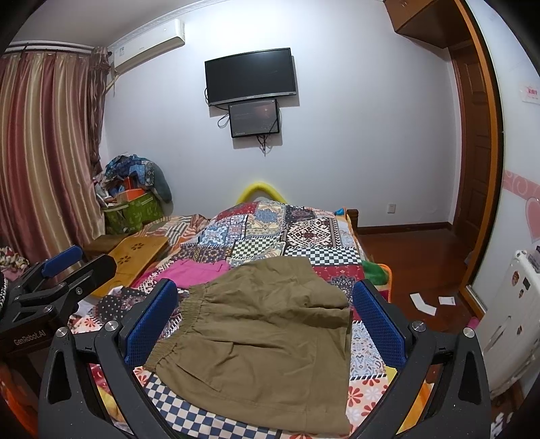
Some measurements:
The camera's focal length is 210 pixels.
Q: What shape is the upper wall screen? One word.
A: Rectangular
Q: Find the depth of the wall television @ [251, 76].
A: Depth: 4.4 ft.
Q: How much is the distance from the wall television @ [251, 76] to the spot @ [257, 341]?
A: Somewhere around 5.6 ft.
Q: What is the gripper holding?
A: The gripper isn't holding anything; its jaws are open.
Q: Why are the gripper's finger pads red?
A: The gripper's finger pads are blue, not red.
Q: Give me the range from the camera to the spot @ [257, 341].
A: The camera is 1.1 ft from the spot @ [257, 341].
